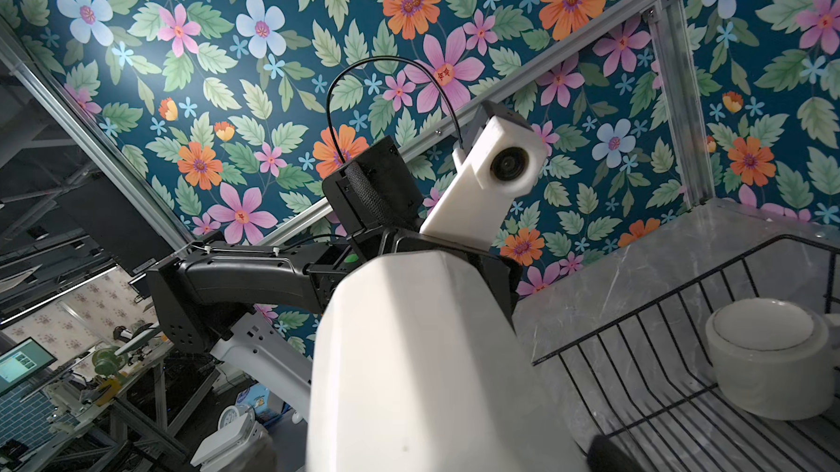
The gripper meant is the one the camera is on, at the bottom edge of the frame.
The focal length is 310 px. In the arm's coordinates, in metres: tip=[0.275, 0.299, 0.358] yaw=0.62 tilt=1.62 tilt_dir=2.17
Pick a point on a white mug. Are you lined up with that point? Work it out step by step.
White mug: pixel (774, 356)
Where the gripper would land if lowered vertically: (424, 453)
Offset right in the picture ~ 0.233 m
Offset up in the picture ~ 0.166 m
Picture right, in the arm's axes = (cos(yaw), sin(yaw)) = (cos(0.62), sin(0.62)) = (0.814, 0.581)
Picture up, in the arm's axes = (-sin(yaw), cos(yaw)) = (-0.581, 0.814)
Move = offset right * picture right + offset up * picture up = 0.233 * (0.814, 0.581) + 0.166 * (-0.581, 0.814) = (0.093, 0.270) m
Goal = tip + move = (0.275, 0.299) + (0.093, 0.270) = (0.368, 0.569) m
Length of the move = sqrt(0.093**2 + 0.270**2) = 0.286 m
Lined up (within 0.02 m)? 0.286 >= 0.02, so no
